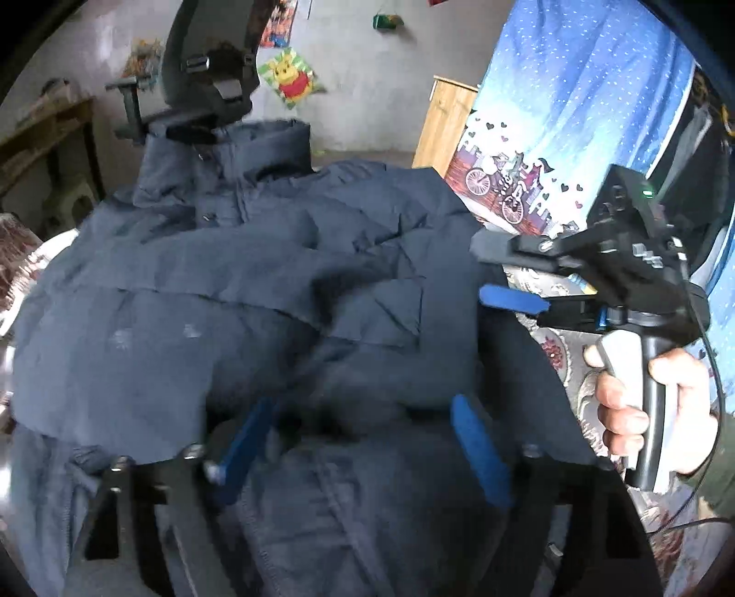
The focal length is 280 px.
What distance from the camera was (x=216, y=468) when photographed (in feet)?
0.21

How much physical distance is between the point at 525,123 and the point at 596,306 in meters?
0.91

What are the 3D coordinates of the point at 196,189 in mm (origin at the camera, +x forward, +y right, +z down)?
(282, -209, -161)

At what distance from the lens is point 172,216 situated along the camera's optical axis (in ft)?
0.82

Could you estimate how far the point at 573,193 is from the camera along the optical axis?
62.9 cm

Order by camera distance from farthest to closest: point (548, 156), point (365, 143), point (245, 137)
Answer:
1. point (365, 143)
2. point (548, 156)
3. point (245, 137)

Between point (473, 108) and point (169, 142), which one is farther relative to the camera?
point (473, 108)

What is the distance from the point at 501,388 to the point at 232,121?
1.03 m

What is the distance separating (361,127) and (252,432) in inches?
85.39

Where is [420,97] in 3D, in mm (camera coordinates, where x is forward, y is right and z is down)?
(1647, 435, -1705)

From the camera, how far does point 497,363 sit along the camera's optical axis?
225 millimetres

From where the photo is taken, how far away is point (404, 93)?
5.216ft

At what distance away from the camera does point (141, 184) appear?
24.5 cm

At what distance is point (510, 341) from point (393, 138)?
2196mm

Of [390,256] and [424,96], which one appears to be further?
[424,96]

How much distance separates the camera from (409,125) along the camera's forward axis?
1.84 meters

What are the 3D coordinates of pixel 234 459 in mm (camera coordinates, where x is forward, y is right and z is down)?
(73, -40, 44)

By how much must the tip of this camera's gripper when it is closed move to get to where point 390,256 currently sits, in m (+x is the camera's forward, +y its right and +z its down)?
(0.125, 0.025, -0.092)

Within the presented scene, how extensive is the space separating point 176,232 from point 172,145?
128 millimetres

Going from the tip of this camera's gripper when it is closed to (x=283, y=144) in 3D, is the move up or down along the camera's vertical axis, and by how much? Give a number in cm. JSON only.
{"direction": "up", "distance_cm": 26.2}

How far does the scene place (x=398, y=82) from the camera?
149.7cm

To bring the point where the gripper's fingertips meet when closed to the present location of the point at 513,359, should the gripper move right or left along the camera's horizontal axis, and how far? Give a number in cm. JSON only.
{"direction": "right", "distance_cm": 13.5}

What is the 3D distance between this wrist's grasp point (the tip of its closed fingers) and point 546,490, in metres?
0.09

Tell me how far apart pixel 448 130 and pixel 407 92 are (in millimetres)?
930

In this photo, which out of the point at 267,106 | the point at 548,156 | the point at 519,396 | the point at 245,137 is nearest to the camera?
the point at 519,396

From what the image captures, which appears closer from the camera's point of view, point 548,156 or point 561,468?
point 561,468

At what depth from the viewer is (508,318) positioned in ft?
0.83
